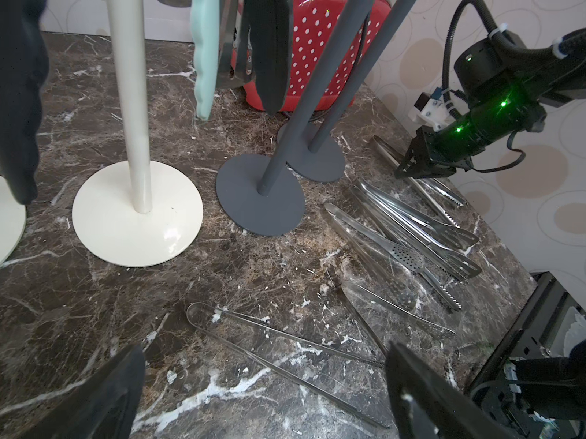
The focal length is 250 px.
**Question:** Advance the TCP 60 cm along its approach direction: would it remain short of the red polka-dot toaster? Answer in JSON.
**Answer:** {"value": false}

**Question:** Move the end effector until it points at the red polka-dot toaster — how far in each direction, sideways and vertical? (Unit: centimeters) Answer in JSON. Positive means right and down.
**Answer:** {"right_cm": 6.4, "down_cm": -14.2}

